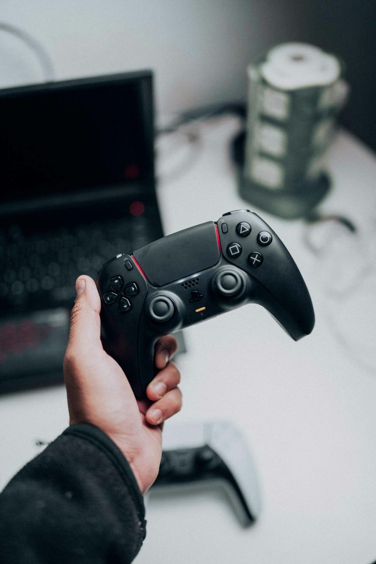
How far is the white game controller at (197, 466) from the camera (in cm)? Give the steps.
Edge pixels: (153, 485), (259, 485)
Real span ≈ 10.8 cm
Span in pixels = 259 - 153 = 106 px
Focal length ≈ 450 px
Depth = focal length × real span / span in pixels = 450 × 10.8 / 106 = 45.8 cm
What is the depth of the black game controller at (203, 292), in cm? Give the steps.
Edge pixels: (101, 339), (296, 264)
Real span ≈ 17.5 cm
Span in pixels = √((296 - 101)² + (339 - 264)²) = 209 px
Depth = focal length × real span / span in pixels = 450 × 17.5 / 209 = 37.7 cm
